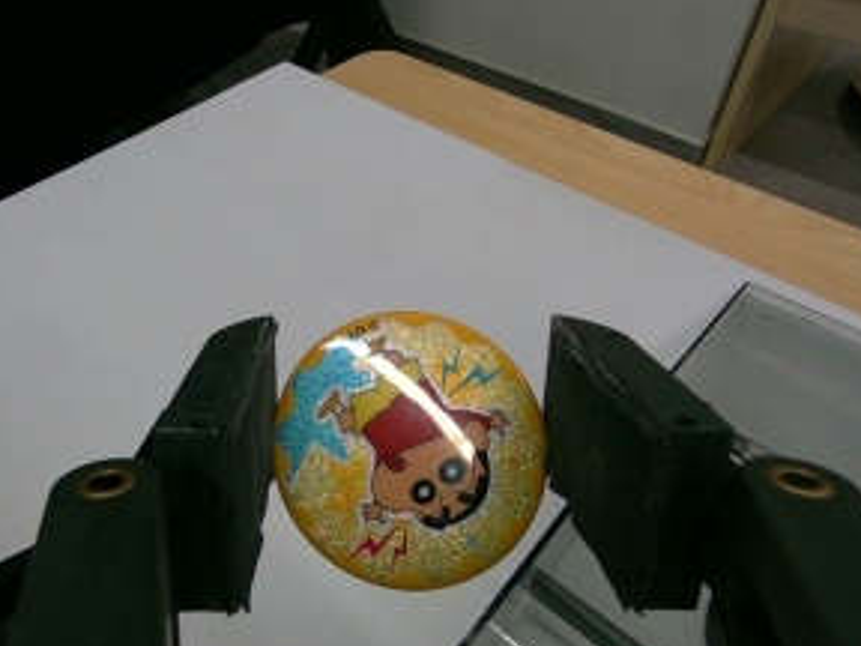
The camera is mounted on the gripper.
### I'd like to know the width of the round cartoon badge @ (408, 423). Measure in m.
The round cartoon badge @ (408, 423) has a width of 0.037 m.

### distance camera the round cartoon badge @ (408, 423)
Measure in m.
The distance from the camera to the round cartoon badge @ (408, 423) is 0.088 m.

